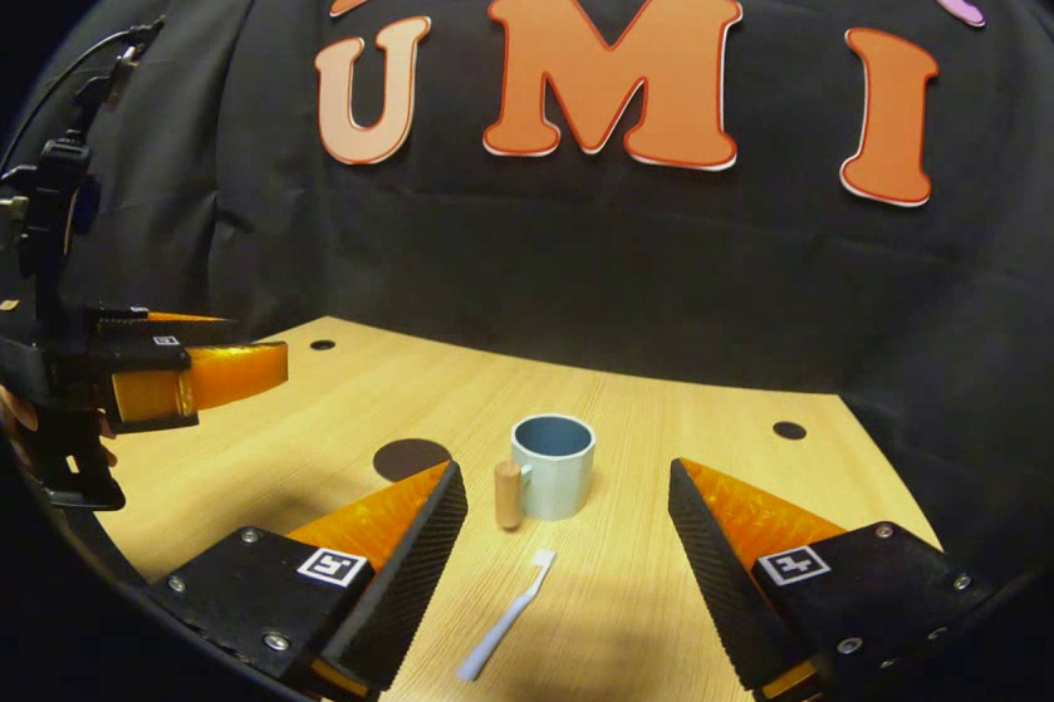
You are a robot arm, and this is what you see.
* **the cup width across (inches):** 2.3
* **deeper of the cup and the white toothbrush:** cup
